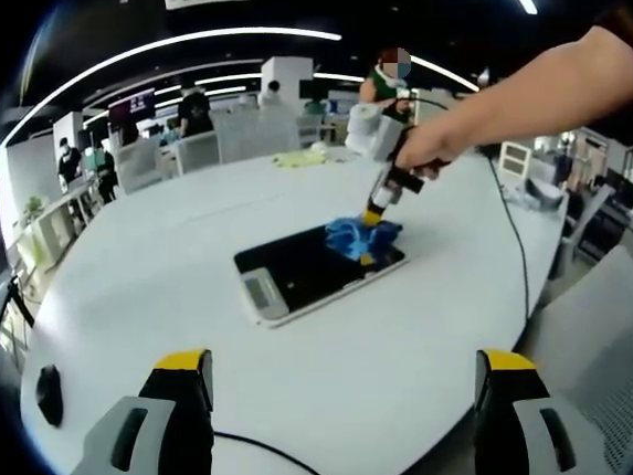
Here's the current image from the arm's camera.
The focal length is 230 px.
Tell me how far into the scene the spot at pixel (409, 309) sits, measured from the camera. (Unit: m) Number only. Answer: 0.256
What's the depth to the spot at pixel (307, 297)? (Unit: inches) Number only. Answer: 11.0
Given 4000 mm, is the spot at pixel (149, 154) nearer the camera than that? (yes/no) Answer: yes
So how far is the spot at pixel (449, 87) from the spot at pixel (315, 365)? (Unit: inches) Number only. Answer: 244.4
